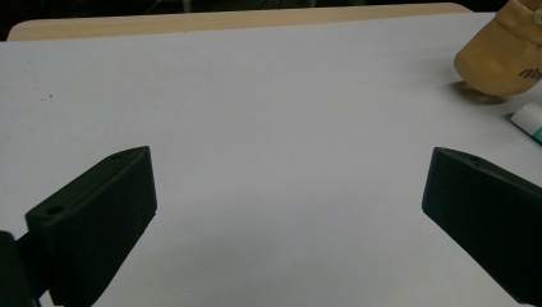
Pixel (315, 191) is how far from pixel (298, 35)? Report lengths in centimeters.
Approximately 24.6cm
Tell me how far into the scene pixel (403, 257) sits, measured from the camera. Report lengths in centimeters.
Approximately 18.7cm
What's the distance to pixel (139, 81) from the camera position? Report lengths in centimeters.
Approximately 27.2cm
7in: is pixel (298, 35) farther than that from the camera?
Yep
